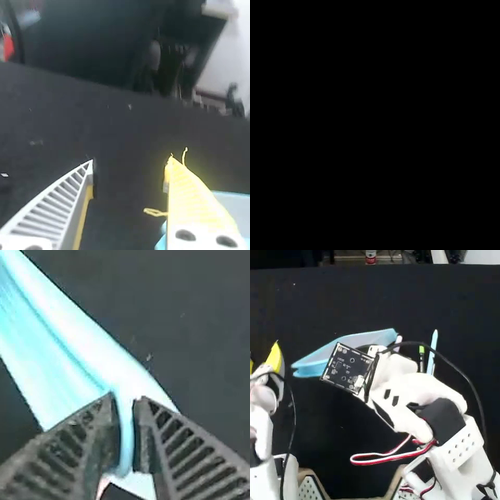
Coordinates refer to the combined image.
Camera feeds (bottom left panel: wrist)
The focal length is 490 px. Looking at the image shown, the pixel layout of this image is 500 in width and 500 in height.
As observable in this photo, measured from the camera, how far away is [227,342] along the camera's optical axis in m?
0.429

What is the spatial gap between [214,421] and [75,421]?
0.287 metres

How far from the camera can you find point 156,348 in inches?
15.45

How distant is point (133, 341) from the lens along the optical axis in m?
0.384

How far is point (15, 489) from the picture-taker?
0.327 ft

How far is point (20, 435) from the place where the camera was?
325mm

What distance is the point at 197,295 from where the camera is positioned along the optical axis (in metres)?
0.428

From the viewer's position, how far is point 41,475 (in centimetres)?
10.5

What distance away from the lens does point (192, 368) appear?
1.323 feet

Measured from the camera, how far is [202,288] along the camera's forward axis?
43.3 centimetres

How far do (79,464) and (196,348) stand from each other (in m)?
0.313

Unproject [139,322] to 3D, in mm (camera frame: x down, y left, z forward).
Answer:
(-42, -12, 392)

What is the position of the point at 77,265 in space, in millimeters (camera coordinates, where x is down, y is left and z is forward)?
(-84, 37, 380)

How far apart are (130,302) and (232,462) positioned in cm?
29.6

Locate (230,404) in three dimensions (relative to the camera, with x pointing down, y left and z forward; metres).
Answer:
(0.025, -0.089, 0.411)
